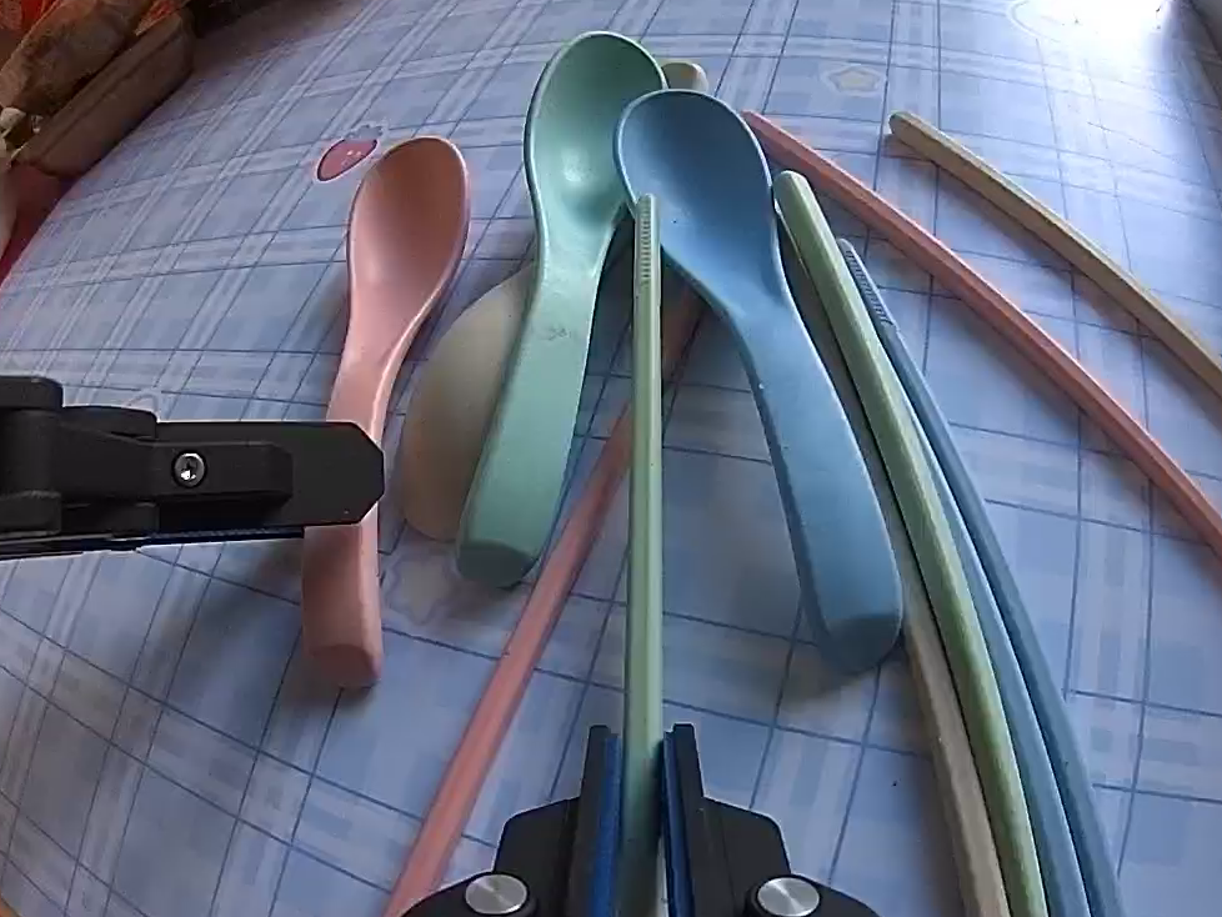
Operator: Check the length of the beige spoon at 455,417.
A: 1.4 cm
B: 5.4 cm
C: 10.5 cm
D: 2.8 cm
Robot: B
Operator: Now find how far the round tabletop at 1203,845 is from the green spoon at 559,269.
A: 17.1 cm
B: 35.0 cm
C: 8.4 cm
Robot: A
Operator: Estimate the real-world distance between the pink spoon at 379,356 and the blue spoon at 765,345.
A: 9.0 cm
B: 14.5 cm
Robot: A
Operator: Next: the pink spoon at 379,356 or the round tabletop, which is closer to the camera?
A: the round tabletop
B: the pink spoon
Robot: A
